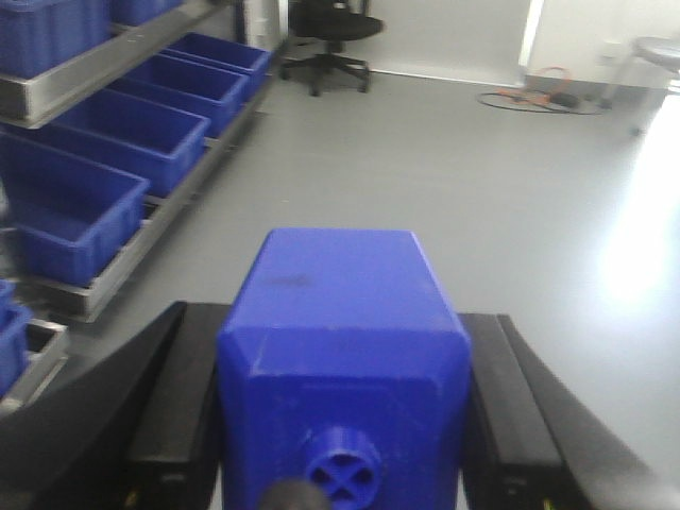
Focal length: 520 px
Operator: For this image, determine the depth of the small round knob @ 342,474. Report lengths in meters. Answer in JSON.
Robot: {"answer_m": 0.09}
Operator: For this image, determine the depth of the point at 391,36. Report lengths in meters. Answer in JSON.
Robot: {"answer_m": 3.55}
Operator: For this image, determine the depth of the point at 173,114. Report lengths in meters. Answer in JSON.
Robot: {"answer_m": 1.94}
